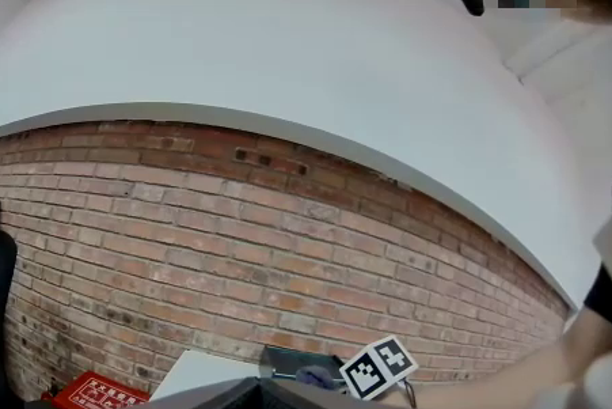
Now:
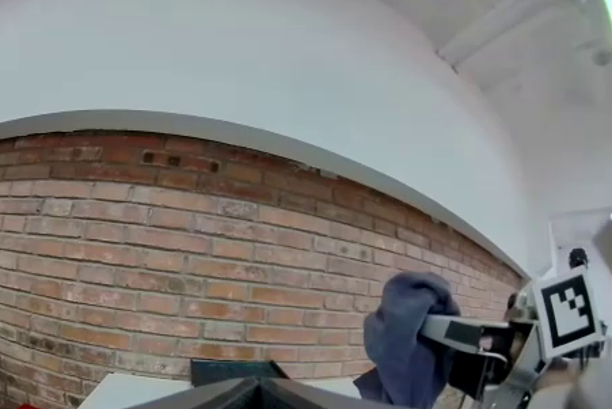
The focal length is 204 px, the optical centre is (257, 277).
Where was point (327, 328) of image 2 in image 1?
[387, 331]
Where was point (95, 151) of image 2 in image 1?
[187, 143]
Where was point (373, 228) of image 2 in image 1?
[439, 242]
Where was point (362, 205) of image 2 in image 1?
[432, 219]
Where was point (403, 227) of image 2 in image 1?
[466, 243]
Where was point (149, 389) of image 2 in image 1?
[218, 370]
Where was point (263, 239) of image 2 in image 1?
[342, 242]
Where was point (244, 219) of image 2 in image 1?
[327, 222]
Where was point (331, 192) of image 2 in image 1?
[406, 203]
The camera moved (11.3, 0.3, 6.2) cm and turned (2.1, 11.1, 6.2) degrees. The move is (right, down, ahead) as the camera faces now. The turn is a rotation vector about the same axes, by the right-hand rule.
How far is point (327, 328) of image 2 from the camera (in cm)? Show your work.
Match in image 1: (387, 331)
Lens distortion: too large to triangulate
Estimated depth ≈ 64.0 cm
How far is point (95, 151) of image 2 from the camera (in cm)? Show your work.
Match in image 1: (187, 143)
Lens distortion: too large to triangulate
Estimated depth ≈ 46.1 cm
